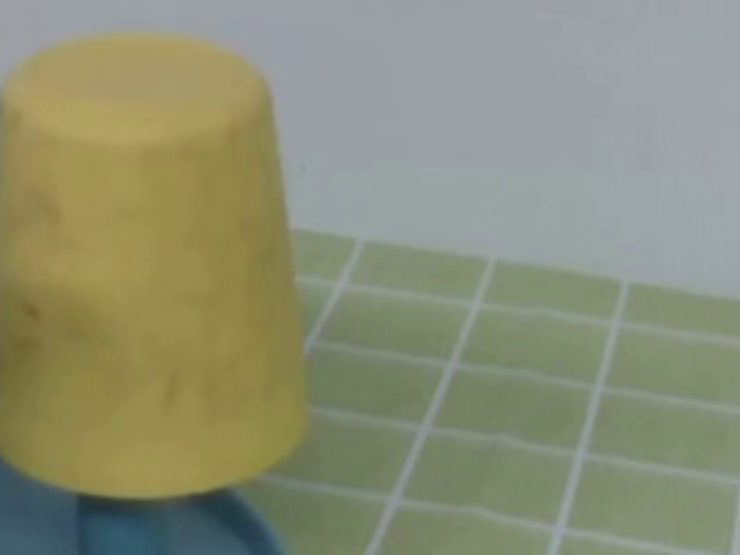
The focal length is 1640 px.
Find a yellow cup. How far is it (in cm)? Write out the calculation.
Pixel: (146, 304)
Opposite edges: (147, 36), (147, 496)
Size in pixels = 496 - 36 = 460 px
True size ≈ 10.5 cm
Distance from the camera = focal length × true size / size in pixels = 1640 × 10.5 / 460 = 37.4 cm
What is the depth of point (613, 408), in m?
0.545
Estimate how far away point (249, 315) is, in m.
0.387
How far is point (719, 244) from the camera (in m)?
0.591
